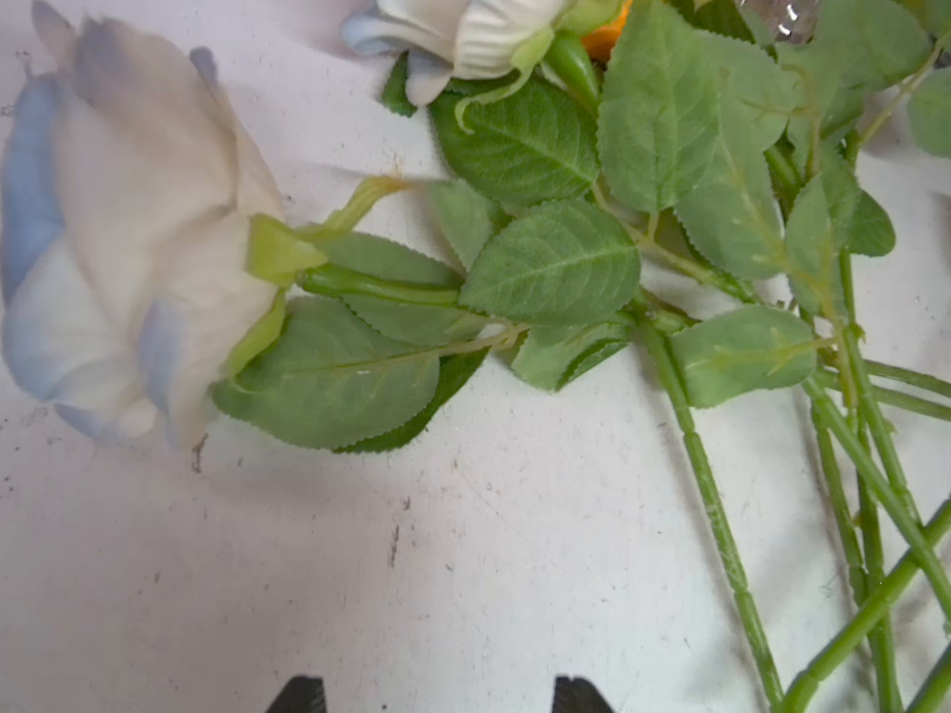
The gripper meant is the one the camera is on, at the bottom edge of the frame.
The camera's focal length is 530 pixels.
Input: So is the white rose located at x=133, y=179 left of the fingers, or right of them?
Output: For the white rose located at x=133, y=179, it's left.
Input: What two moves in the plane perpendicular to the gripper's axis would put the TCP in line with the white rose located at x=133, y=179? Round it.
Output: The gripper should go 5 centimetres to the left and 8 centimetres up.
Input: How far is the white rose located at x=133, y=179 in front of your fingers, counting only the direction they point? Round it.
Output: Roughly 3 centimetres ahead of the tips.
